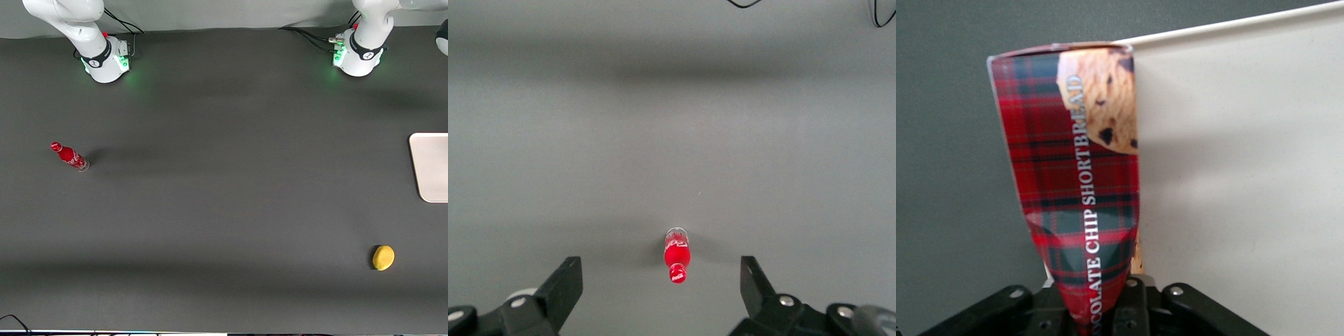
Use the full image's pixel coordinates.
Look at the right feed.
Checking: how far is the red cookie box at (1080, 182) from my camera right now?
Approximately 0.081 m

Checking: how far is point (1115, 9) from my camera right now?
Approximately 0.167 m

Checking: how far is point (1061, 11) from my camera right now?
Approximately 0.170 m

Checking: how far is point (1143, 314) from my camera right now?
Approximately 0.089 m

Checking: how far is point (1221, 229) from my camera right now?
Approximately 0.195 m

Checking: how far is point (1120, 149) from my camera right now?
Approximately 0.079 m

